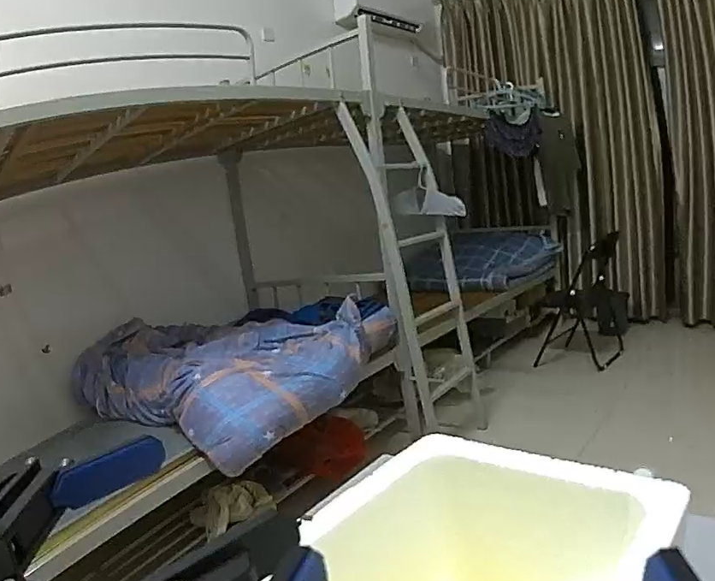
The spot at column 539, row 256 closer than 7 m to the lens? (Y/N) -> Y.
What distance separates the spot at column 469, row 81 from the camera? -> 3.90 m.
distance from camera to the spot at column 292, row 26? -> 2.98 m.
